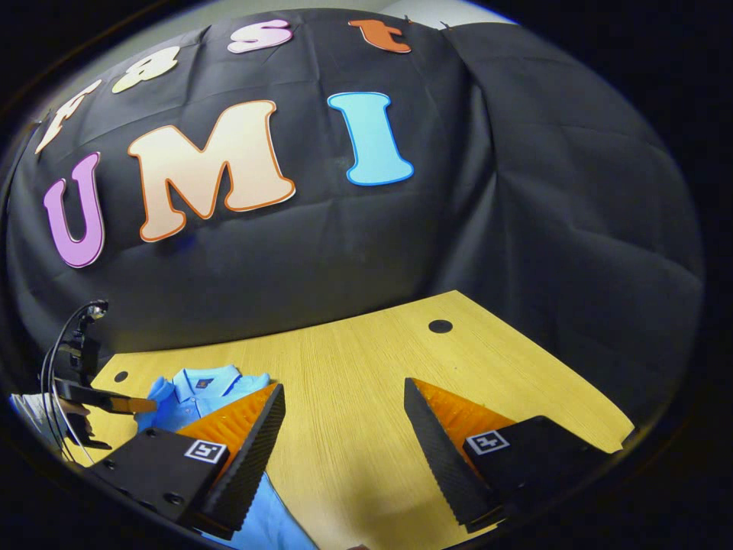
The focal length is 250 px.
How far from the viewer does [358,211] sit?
20.83 inches

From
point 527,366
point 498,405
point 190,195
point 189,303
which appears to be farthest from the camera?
point 189,303

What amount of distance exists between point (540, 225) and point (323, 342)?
74.2 centimetres

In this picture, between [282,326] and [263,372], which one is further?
[282,326]

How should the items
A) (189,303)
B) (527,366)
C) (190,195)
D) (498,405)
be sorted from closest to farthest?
(498,405) < (527,366) < (190,195) < (189,303)

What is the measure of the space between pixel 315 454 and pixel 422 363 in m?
0.249

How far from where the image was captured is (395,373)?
38.4cm

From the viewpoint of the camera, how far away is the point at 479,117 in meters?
0.591

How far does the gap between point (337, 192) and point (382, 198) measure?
0.108 metres

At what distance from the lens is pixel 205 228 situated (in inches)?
16.48

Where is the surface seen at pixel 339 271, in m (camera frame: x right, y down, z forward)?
(-0.062, -0.009, 0.556)

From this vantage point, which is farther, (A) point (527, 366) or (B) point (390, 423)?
(A) point (527, 366)

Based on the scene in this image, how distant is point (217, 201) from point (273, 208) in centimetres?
12.4

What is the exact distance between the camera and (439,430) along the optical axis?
8.4 centimetres

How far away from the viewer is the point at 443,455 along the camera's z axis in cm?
7.0

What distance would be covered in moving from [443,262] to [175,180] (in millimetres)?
716

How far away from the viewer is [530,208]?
628 millimetres

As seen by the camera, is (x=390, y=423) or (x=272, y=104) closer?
(x=390, y=423)

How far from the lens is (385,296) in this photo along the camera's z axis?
0.623 meters

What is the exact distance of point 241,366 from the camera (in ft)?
1.419

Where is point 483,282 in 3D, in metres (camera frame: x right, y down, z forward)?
(0.397, 0.025, 0.758)

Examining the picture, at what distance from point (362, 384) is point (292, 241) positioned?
0.350 meters

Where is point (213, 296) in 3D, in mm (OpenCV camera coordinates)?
(-344, 55, 472)
